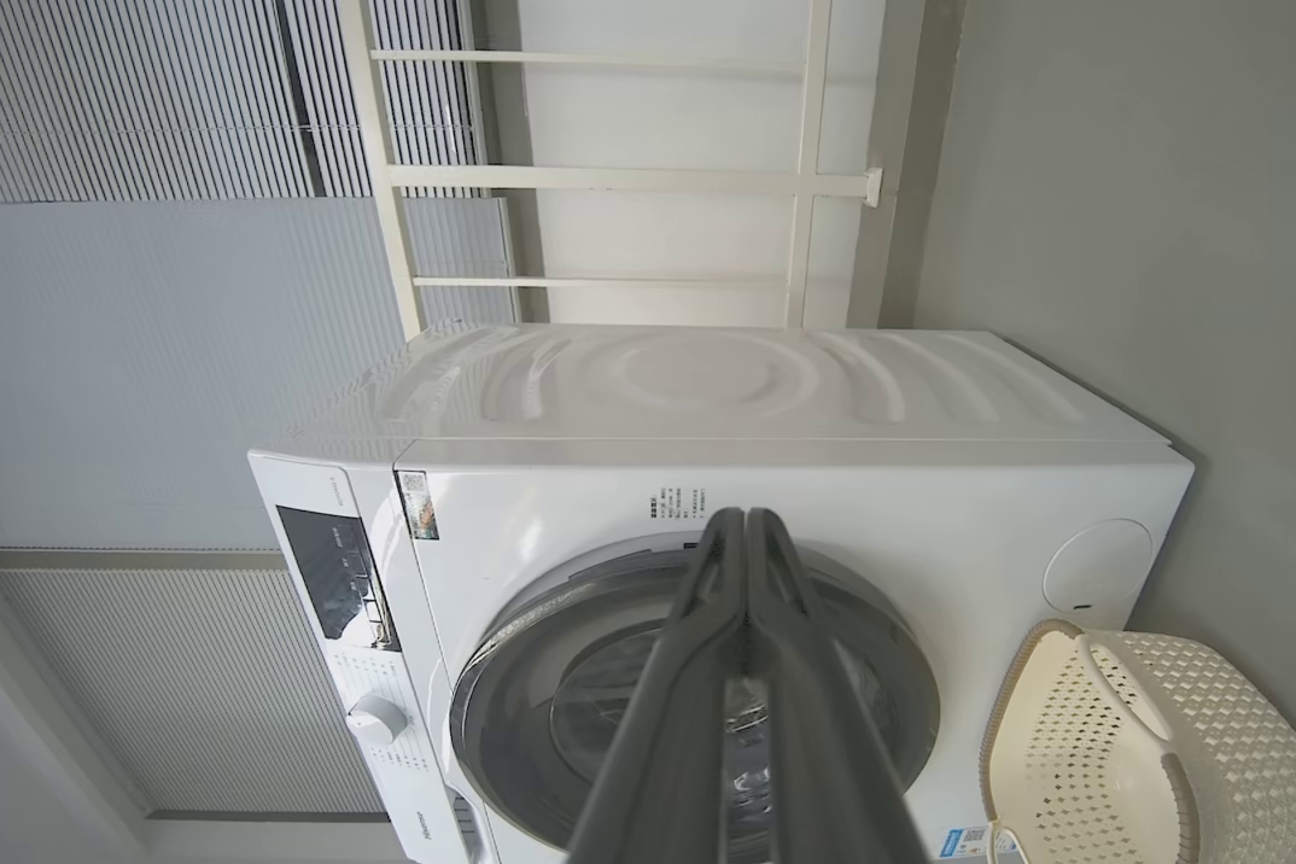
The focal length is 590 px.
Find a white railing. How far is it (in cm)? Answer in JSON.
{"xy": [806, 184], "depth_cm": 109.4}
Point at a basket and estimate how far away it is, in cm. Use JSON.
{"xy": [1139, 699], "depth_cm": 42.3}
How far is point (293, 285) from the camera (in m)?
1.282
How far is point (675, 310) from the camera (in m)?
1.235
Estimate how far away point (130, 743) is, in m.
1.876
